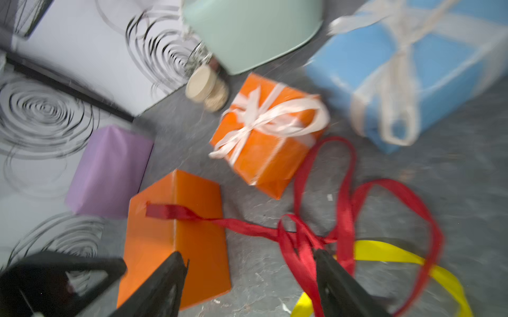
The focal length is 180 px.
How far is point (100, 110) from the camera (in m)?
0.75
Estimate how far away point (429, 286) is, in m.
0.17
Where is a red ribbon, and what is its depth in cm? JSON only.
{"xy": [299, 242], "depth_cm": 24.8}
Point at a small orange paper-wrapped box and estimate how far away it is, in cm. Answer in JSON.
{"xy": [276, 119], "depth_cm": 23.1}
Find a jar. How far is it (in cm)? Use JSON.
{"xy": [207, 89], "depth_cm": 38.7}
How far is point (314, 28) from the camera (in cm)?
31.5
